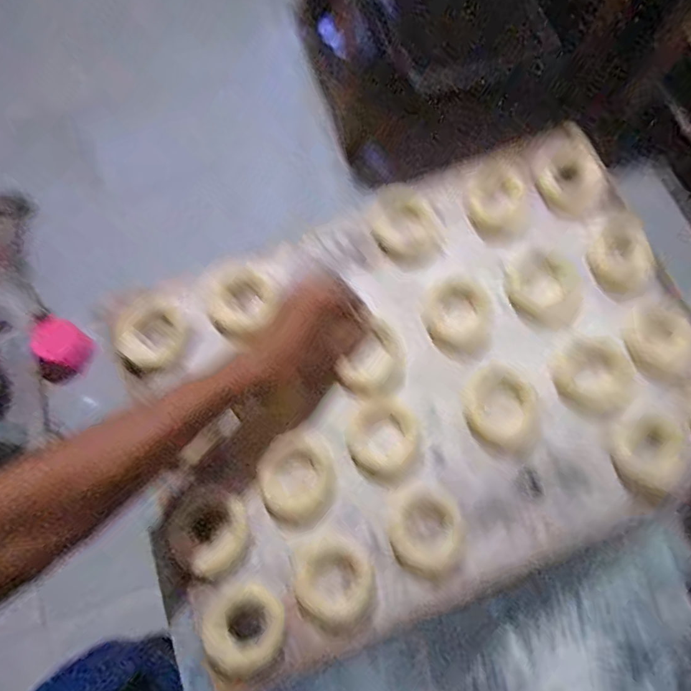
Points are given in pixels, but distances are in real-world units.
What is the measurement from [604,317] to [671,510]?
0.683 feet

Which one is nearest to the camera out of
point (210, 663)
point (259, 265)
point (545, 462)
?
point (210, 663)

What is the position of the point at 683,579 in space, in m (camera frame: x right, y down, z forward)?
(0.331, 0.229, 0.460)

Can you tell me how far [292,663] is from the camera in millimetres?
431

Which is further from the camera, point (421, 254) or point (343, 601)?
point (421, 254)

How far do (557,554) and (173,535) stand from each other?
36.9 centimetres

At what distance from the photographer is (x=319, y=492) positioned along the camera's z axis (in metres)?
0.471

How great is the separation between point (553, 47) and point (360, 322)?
14.73 inches

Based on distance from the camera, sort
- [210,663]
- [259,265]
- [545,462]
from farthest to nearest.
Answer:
[259,265], [545,462], [210,663]

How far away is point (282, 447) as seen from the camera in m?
0.477

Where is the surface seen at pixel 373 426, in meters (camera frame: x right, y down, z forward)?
(0.029, 0.082, 0.486)

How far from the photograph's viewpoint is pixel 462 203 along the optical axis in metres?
0.568

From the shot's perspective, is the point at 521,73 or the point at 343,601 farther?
the point at 521,73

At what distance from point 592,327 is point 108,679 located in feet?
1.960

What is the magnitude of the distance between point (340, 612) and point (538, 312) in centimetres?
37.2

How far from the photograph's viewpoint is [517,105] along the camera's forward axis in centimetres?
56.2

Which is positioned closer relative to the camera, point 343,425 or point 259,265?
point 343,425

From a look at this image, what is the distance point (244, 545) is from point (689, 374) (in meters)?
0.482

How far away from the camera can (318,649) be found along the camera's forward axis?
0.435 metres

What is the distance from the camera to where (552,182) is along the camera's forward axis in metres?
0.575

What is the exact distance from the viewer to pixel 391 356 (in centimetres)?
50.3

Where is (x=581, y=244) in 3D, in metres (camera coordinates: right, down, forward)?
(0.273, -0.116, 0.561)

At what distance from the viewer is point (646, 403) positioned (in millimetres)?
490
